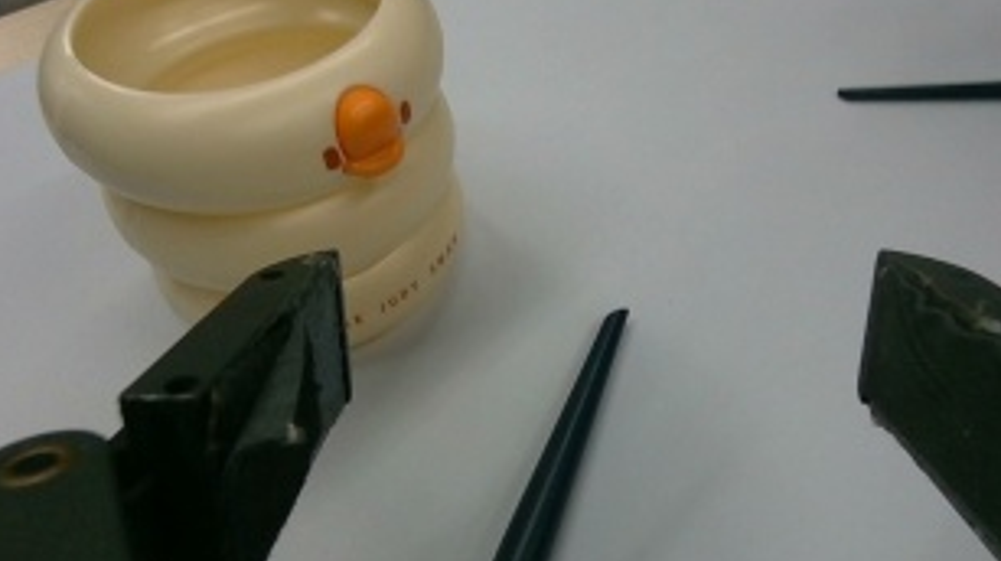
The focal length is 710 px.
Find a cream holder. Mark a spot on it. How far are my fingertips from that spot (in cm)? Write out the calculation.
Where the fingertips would meet: at (610, 288), depth ≈ 11.4 cm
Cream holder: at (246, 109), depth ≈ 15.6 cm
Forward = object depth − fingertip depth = 15.6 − 11.4 = 4.2 cm
Right of the fingertips ≈ -7.7 cm
Down from the fingertips ≈ -3.7 cm
Distance = √(forward² + right² + down²) = √(4.2² + (-7.7)² + (-3.7)²) = 9.5 cm
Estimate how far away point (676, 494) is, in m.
0.195
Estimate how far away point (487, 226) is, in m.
0.263
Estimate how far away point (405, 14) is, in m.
0.184
